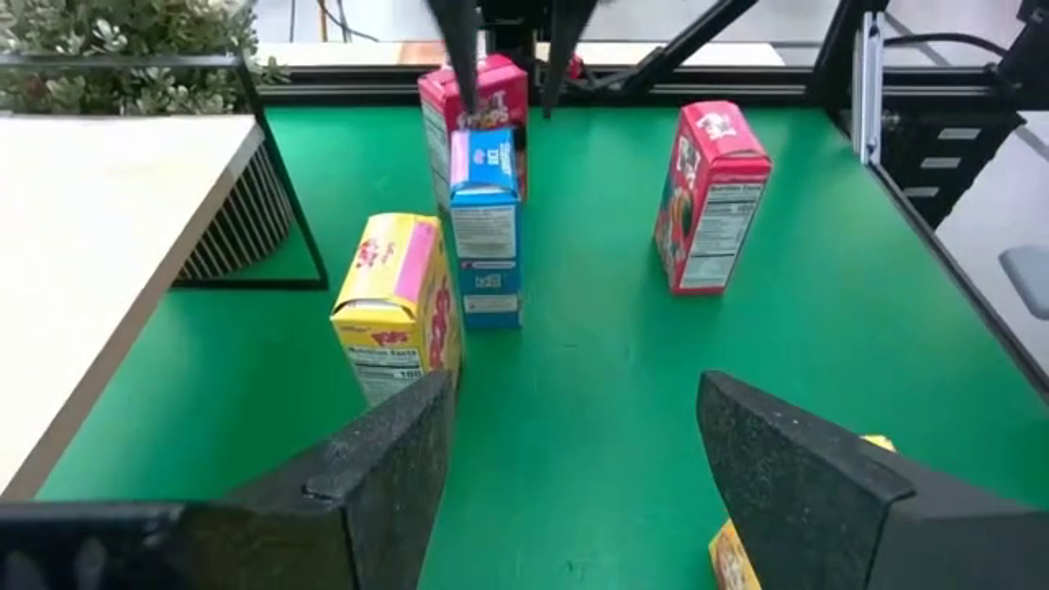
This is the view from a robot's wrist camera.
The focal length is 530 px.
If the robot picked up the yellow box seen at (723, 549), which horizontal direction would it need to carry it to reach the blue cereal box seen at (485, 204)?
left
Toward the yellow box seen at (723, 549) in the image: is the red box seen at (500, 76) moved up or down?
down
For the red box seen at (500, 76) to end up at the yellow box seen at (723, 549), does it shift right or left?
right
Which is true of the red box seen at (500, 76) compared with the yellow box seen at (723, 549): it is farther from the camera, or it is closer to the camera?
farther
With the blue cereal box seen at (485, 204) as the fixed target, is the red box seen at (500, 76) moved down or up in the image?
down
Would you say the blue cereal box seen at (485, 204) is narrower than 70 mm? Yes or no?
yes
